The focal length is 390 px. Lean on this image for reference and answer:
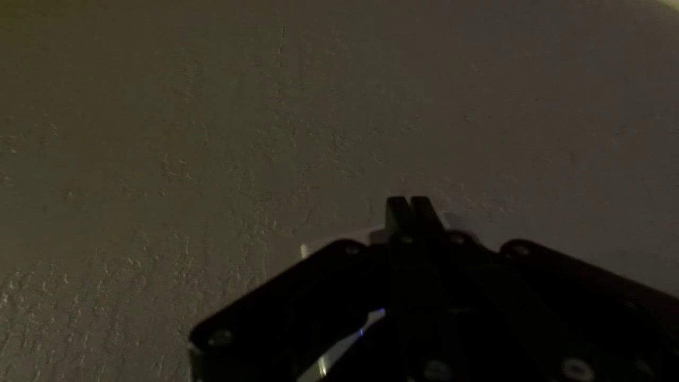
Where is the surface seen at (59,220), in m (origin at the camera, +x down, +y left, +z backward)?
(0.018, 0.183, -0.253)

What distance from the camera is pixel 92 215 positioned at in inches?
9.90

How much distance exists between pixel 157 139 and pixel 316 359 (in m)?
0.246

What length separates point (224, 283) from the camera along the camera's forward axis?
0.205 meters

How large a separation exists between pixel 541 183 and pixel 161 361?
217 millimetres

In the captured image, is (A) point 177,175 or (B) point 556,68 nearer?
(A) point 177,175

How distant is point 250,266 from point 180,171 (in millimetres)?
102

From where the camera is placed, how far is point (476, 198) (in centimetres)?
21.9

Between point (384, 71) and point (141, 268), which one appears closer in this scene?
point (141, 268)

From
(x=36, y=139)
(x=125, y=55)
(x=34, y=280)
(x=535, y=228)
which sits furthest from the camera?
(x=125, y=55)

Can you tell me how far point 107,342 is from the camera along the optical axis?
19.1 cm

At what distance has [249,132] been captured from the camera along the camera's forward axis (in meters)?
0.287

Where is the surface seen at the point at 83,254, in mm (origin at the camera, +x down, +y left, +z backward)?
(37, 153, -231)

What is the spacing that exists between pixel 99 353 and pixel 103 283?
4.1cm

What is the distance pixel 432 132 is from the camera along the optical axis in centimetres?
26.0

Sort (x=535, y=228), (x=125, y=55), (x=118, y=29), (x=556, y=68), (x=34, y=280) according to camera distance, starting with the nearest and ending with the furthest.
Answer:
1. (x=535, y=228)
2. (x=34, y=280)
3. (x=556, y=68)
4. (x=125, y=55)
5. (x=118, y=29)

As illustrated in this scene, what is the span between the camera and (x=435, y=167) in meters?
0.239

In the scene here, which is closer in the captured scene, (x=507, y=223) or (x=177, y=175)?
(x=507, y=223)

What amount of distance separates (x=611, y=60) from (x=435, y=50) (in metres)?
0.128

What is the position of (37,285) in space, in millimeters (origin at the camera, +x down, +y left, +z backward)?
(53, 172, -221)

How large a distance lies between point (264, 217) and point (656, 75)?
0.932 feet

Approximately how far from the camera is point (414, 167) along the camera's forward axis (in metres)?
0.241

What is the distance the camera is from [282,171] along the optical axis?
25.5 cm
